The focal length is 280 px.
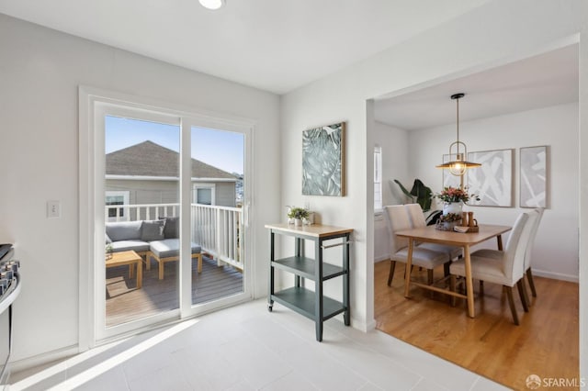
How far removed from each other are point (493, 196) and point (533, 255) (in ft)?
3.20

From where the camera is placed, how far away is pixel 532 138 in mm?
4027

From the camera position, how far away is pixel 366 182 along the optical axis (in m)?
2.48

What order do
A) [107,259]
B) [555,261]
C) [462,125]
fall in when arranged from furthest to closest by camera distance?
[462,125]
[555,261]
[107,259]

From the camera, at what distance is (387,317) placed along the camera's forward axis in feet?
9.05

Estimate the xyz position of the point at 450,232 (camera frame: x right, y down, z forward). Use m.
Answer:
(1.88, 0.45, 3.36)

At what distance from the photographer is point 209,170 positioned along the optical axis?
9.39 ft

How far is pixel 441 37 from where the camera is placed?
1.96 metres

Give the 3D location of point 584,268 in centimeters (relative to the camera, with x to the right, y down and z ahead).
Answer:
(147, 37, 142)

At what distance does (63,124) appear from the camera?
6.76 feet

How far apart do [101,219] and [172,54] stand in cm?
149

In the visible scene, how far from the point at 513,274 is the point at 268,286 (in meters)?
2.33

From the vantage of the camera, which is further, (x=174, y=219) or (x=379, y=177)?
(x=379, y=177)

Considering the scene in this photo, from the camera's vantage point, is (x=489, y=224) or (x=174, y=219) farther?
(x=489, y=224)

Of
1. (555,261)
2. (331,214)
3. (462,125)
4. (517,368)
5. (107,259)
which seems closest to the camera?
(517,368)

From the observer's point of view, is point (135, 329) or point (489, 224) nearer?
point (135, 329)

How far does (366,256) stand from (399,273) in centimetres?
201

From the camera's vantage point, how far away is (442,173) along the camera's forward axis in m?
4.93

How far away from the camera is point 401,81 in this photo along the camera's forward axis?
86.7 inches

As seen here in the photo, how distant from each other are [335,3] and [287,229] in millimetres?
1817

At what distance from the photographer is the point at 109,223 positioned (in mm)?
2322

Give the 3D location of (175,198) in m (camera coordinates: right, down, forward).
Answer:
(-1.12, 0.03, 2.64)

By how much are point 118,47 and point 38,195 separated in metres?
1.29
